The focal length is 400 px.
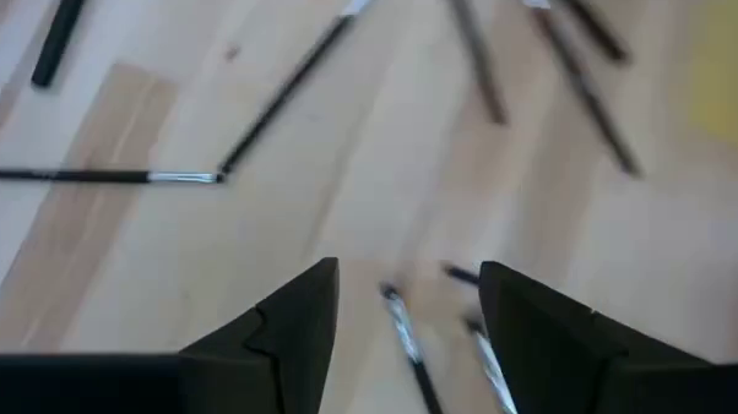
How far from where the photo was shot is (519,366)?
8.3cm

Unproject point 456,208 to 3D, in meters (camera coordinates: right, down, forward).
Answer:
(0.045, 0.001, 0.206)

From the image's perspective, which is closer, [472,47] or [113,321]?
[113,321]

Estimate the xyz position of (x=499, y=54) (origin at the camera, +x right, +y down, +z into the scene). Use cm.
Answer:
(7.2, -8.4, 21.8)

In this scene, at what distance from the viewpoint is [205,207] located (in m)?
0.201

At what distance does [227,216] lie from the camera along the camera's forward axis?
20.1 cm

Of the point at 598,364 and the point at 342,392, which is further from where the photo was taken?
the point at 342,392

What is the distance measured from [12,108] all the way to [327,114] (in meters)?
0.159

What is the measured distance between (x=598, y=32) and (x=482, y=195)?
116mm

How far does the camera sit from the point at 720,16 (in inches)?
8.89

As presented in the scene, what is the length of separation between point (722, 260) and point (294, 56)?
252 millimetres

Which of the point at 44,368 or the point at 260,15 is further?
the point at 260,15

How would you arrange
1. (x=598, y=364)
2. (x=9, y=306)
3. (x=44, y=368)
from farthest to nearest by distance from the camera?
(x=9, y=306) → (x=598, y=364) → (x=44, y=368)

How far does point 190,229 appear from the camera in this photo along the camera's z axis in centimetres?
19.9

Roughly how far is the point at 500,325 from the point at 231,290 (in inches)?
5.69

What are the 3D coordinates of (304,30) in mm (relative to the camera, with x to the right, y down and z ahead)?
(-35, -95, 215)

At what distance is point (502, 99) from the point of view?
0.703ft

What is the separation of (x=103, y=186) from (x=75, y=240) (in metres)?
0.029

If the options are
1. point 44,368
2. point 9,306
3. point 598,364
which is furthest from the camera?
point 9,306

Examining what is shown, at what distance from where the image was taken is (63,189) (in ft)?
0.653

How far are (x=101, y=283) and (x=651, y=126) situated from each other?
0.298 m

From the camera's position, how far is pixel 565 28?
221 millimetres

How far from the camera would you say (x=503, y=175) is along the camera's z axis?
20.9cm
